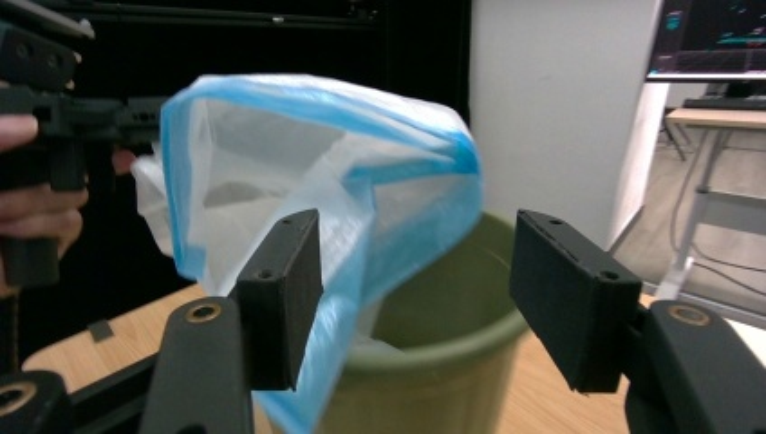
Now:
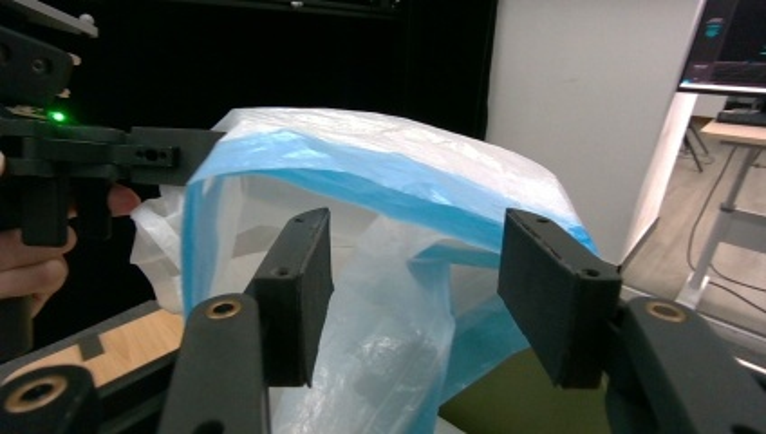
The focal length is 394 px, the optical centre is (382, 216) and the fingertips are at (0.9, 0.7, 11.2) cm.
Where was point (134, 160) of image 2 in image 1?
[131, 122]
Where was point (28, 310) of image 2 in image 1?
[55, 250]
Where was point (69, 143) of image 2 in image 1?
[83, 111]
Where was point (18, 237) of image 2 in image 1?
[47, 187]
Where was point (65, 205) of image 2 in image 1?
[81, 165]
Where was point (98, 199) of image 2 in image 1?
[104, 158]
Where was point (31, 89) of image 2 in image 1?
[46, 77]
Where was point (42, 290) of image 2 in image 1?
[65, 233]
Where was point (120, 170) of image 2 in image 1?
[121, 132]
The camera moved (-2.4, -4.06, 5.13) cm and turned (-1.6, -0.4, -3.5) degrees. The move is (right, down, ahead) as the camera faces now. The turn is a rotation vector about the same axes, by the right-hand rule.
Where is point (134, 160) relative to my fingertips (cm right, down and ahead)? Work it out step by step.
Match in image 1: (131, 122)
Lens distortion: small
Corrected for the turn = (131, 122) rotated by (1.6, 0.4, 3.5) degrees = (140, 96)
Parallax in y = 96 − 160 = -64 px
Pixels from centre = 96 − 216 = -120 px
Depth = (focal length × move down − pixels from centre × move ahead) ÷ parallax = (394 × (-4.06) − (-120) × 5.13) ÷ (-64) = (-1599.64 − (-615.6)) ÷ (-64) = -984.04 ÷ (-64) = 15.4 cm
Right of the camera = (x − centre x) × depth ÷ focal length = (134 − 382) × 15.4 ÷ 394 = -9.7 cm
Down from the camera = (y − centre y) × depth ÷ focal length = (160 − 216) × 15.4 ÷ 394 = -2.2 cm
From the fingertips = (right, down, depth) − fingertips = (-9.7, -2.2, 15.4) − (0.9, 0.7, 11.2) = (-10.6, -2.9, 4.2) cm
If I closed now, would that point be between the fingertips? no
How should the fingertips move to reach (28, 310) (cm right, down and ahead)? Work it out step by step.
Match in image 1: (55, 250)
Lens distortion: small
Corrected for the turn = (55, 250) rotated by (1.6, 0.4, 3.5) degrees = (59, 219)
Parallax in y = 219 − 310 = -91 px
Pixels from centre = 219 − 216 = 3 px
Depth = (focal length × move down − pixels from centre × move ahead) ÷ parallax = (394 × (-4.06) − 3 × 5.13) ÷ (-91) = (-1599.64 − 15.39) ÷ (-91) = -1615.03 ÷ (-91) = 17.7 cm
Right of the camera = (x − centre x) × depth ÷ focal length = (28 − 382) × 17.7 ÷ 394 = -15.9 cm
Down from the camera = (y − centre y) × depth ÷ focal length = (310 − 216) × 17.7 ÷ 394 = 4.2 cm
From the fingertips = (right, down, depth) − fingertips = (-15.9, 4.2, 17.7) − (0.9, 0.7, 11.2) = (-16.8, 3.5, 6.5) cm
If I closed now, would that point be between the fingertips? no
